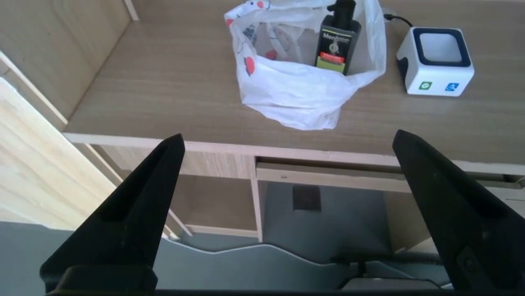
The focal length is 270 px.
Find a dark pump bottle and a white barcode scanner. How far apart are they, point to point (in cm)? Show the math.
Dark pump bottle: pixel (335, 45), depth ≈ 44.3 cm
White barcode scanner: pixel (434, 57), depth ≈ 44.7 cm
Offset in the image plane ≈ 16.5 cm
Depth offset = 44.7 - 44.3 = 0.4 cm
Total distance = √(offset in the image plane² + depth offset²) = √(16.5² + 0.4²) = 16.5 cm
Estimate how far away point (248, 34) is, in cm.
53.3
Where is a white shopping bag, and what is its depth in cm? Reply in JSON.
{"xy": [286, 94], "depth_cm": 39.3}
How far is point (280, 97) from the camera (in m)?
0.397
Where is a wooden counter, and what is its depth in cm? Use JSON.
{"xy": [164, 107], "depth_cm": 46.0}
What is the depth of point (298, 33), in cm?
55.4
